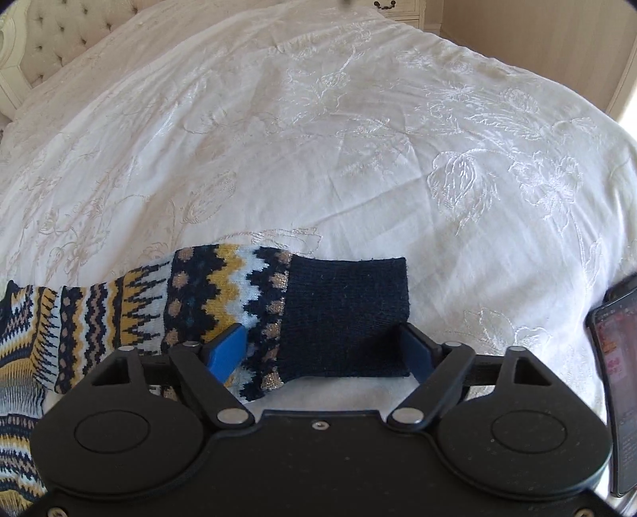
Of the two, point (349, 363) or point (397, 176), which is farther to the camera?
point (397, 176)

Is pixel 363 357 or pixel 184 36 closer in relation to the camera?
pixel 363 357

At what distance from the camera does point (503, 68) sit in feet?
1.019

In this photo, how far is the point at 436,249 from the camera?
0.186 meters

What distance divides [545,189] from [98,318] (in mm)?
421

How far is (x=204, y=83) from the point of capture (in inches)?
16.22

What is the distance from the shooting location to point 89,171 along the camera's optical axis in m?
0.379

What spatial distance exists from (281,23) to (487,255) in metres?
0.676

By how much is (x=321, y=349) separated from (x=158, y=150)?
1.194 feet

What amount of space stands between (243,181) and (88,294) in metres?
0.201

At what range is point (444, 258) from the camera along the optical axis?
0.595ft

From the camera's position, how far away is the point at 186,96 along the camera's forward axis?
40.2 centimetres

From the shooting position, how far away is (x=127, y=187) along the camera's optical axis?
0.324 m

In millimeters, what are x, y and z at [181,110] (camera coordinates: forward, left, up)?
(383, 220, 237)

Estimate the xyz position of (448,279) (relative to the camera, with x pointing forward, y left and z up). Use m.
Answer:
(0.174, -0.079, -0.011)

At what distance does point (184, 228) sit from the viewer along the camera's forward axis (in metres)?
0.228

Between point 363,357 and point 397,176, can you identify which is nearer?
point 363,357
